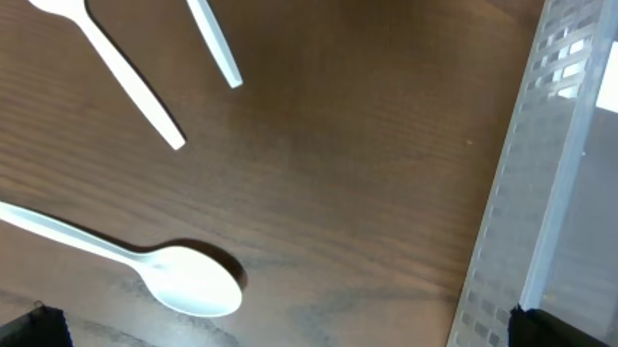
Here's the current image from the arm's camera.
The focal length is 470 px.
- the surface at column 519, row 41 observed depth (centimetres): 31
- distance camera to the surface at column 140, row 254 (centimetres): 28
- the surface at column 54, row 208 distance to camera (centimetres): 28
